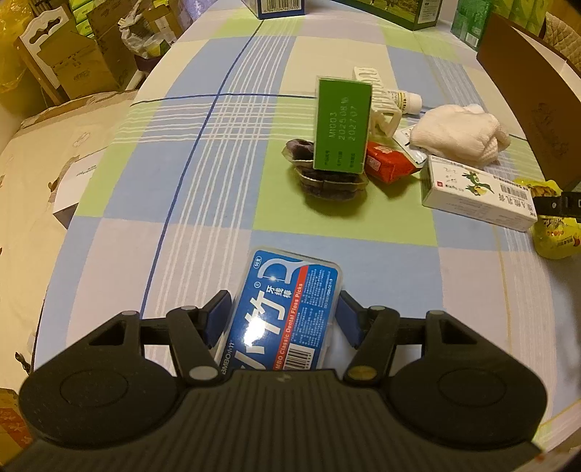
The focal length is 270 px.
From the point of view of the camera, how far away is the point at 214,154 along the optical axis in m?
0.245

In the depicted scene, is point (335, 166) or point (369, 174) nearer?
point (335, 166)

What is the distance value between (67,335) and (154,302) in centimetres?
10.0

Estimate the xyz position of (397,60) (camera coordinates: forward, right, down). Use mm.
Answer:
(323, 170, -255)

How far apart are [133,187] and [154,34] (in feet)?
3.063

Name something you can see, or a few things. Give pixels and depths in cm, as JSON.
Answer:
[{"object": "blue dental floss pick box", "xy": [286, 308], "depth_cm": 13.4}]

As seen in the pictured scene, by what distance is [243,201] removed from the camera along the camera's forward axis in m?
0.218

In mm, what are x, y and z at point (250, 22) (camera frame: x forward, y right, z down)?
(391, -63, -387)

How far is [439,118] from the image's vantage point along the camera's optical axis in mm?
220

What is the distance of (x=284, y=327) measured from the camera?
130 millimetres

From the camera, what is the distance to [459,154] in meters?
0.205

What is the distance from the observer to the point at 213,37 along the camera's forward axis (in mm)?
368

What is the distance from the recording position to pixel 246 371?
0.061 m

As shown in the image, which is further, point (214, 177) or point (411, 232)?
point (214, 177)

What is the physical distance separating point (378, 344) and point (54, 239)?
2.437 ft

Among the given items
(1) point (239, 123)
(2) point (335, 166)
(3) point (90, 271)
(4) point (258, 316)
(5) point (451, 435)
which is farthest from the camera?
(1) point (239, 123)

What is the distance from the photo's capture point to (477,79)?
0.316 metres

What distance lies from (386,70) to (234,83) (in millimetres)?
206
